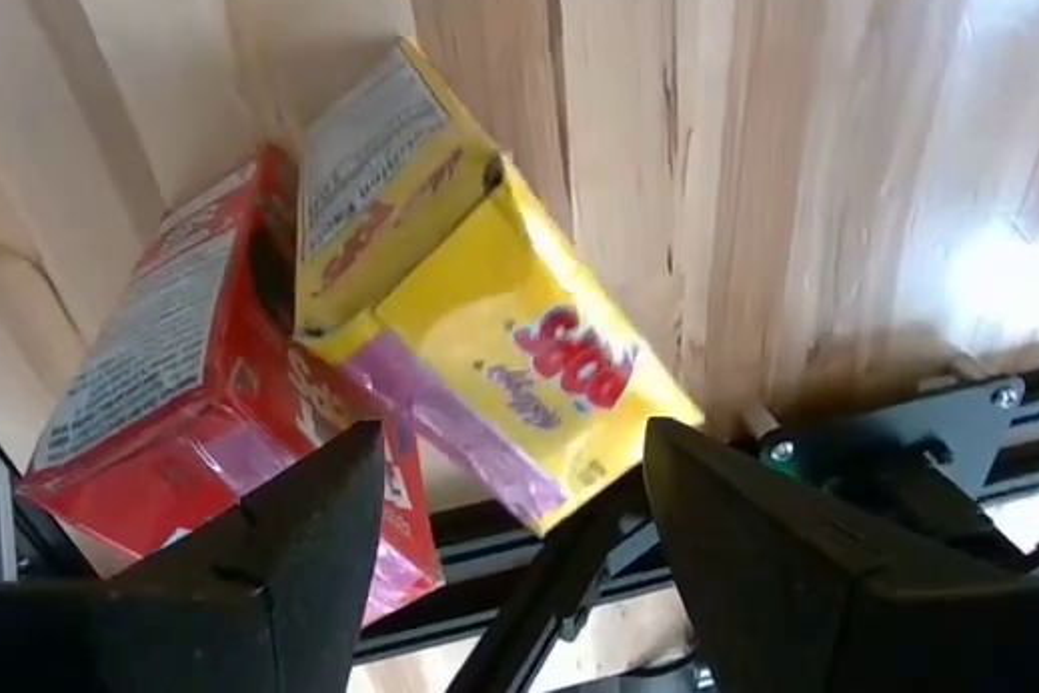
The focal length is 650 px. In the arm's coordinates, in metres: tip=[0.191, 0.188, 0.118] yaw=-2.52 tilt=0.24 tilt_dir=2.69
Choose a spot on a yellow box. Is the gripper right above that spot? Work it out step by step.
Yellow box: pixel (489, 333)
Spot straight below the gripper: (519, 433)
Gap right in the picture ≈ -0.006 m
Gap up in the picture ≈ 0.019 m
Picture right, in the arm's axes = (cos(yaw), sin(yaw)) = (cos(-2.52), sin(-2.52)) = (-0.813, -0.582)
Picture up, in the arm's axes = (-sin(yaw), cos(yaw)) = (0.582, -0.813)
Move = gap right × picture right + gap up × picture up = -0.006 × (-0.813, -0.582) + 0.019 × (0.582, -0.813) = (0.016, -0.012) m
Goal = tip + move = (0.191, 0.188) + (0.016, -0.012) = (0.207, 0.176) m
Length of the move = √(0.016² + (-0.012)²) = 0.02000 m
Lined up (within 0.02 m)? 0.02000 ≥ 0.02, so no
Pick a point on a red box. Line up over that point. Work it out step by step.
Red box: pixel (189, 423)
Spot straight below the gripper: (519, 433)
Gap right in the picture ≈ -0.055 m
Gap up in the picture ≈ 0.006 m
Picture right, in the arm's axes = (cos(yaw), sin(yaw)) = (cos(-2.52), sin(-2.52)) = (-0.813, -0.582)
Picture up, in the arm's axes = (-sin(yaw), cos(yaw)) = (0.582, -0.813)
Move = gap right × picture right + gap up × picture up = -0.055 × (-0.813, -0.582) + 0.006 × (0.582, -0.813) = (0.048, 0.027) m
Goal = tip + move = (0.191, 0.188) + (0.048, 0.027) = (0.239, 0.215) m
Length of the move = √(0.048² + 0.027²) = 0.055 m
Already lined up (within 0.02 m)? 0.055 ≥ 0.02, so no
